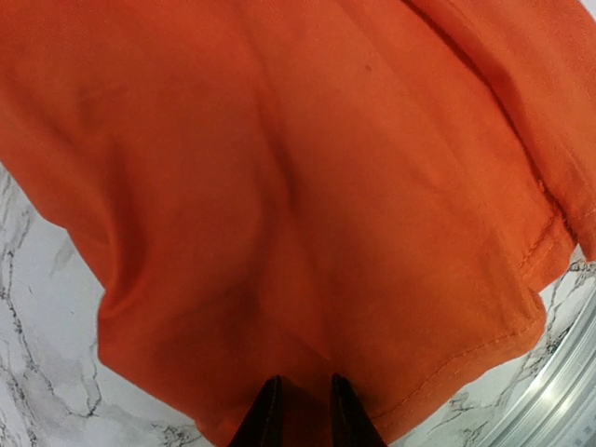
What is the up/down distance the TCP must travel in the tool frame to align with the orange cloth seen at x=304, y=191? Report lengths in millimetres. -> Jog 63 millimeters up.
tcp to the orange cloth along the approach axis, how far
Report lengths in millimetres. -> The orange cloth is 14 millimeters ahead.
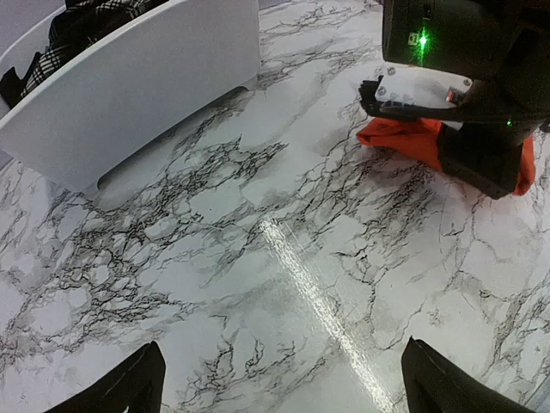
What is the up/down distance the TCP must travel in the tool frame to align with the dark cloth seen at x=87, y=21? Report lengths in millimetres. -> Jog 194 millimeters up.
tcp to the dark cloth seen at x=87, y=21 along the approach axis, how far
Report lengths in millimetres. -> The dark cloth seen at x=87, y=21 is 250 millimeters ahead.
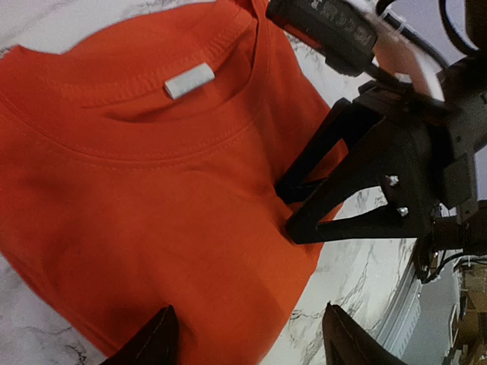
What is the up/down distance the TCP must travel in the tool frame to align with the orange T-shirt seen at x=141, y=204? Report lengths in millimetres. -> Jog 30 millimeters up.
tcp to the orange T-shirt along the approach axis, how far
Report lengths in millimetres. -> The orange T-shirt is 41 millimeters ahead.
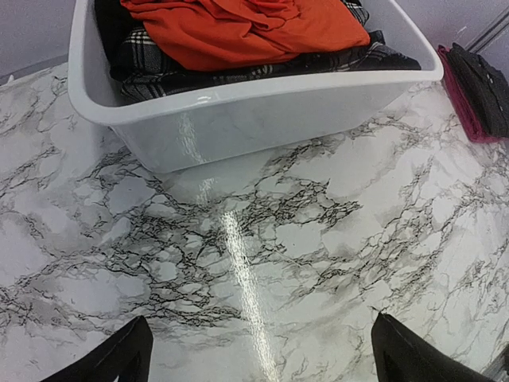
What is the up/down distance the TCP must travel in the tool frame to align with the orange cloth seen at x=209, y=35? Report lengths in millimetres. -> Jog 125 millimeters up.
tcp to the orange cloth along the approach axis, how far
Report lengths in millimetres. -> The orange cloth is 151 millimeters ahead.
